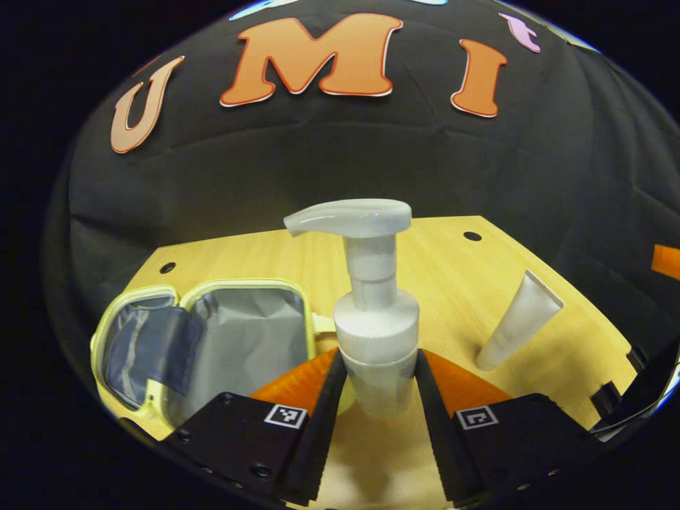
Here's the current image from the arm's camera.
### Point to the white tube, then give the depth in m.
(520, 321), 0.169 m

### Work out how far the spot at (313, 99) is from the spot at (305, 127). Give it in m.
Around 0.080 m, point to point.

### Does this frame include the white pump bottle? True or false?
True.

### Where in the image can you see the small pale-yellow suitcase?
(208, 337)

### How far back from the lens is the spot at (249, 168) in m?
The depth is 0.506 m.

